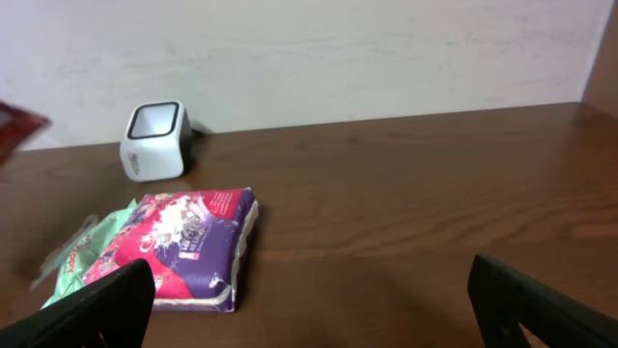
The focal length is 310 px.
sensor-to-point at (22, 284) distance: 12.7 inches
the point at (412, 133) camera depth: 21.3 inches
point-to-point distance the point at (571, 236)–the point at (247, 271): 12.9 inches
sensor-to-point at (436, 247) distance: 12.5 inches
